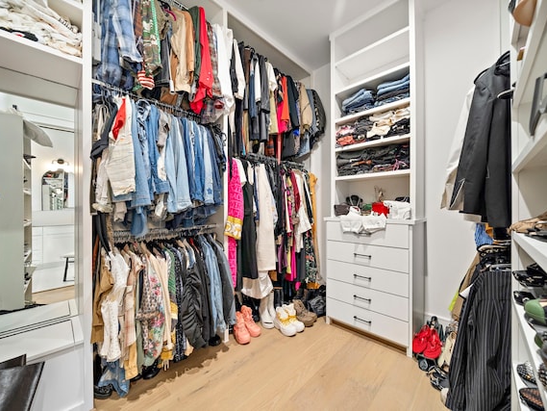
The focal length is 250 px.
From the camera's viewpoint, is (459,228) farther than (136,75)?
Yes

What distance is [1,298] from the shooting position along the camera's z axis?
1.32 m

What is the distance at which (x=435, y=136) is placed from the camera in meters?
1.94

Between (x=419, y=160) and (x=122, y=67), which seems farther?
(x=419, y=160)

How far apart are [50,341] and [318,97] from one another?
2.78 meters

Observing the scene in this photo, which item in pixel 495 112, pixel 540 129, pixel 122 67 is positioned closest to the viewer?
pixel 540 129

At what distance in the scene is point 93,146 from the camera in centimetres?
126

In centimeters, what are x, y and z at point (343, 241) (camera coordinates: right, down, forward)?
(58, 29, 205)

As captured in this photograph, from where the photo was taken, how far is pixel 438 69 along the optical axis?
1.93 m

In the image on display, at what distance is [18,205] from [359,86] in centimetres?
246

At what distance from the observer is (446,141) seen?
1.89m

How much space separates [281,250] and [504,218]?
5.08ft

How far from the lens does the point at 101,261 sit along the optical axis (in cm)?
134

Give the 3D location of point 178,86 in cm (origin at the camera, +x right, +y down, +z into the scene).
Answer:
(-59, -74, 155)

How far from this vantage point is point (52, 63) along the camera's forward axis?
125 cm

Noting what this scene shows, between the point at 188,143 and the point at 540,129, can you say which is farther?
the point at 188,143

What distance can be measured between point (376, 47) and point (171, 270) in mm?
2233

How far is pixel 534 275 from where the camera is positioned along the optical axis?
75cm

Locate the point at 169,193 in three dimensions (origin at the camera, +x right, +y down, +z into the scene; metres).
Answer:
(-0.61, -0.07, 1.46)

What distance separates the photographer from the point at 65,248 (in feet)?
4.84

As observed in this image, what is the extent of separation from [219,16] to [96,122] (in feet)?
4.04

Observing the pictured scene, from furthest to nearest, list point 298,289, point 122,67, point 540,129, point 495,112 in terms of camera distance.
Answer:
point 298,289
point 122,67
point 495,112
point 540,129

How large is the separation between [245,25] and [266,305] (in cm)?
238
